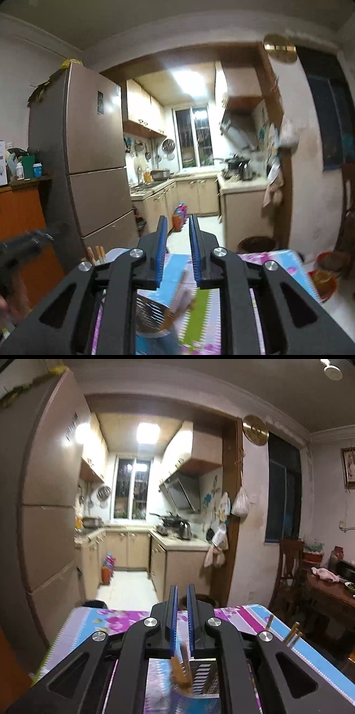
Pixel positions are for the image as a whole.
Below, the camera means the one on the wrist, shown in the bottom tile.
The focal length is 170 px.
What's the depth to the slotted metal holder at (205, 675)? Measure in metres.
0.215 m

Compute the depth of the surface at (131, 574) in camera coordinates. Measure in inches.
112.0 in

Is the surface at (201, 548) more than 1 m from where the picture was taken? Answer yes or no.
Yes

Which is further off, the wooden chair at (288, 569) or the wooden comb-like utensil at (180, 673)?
The wooden chair

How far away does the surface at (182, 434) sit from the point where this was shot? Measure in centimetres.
185.0 cm

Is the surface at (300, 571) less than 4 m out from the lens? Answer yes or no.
Yes

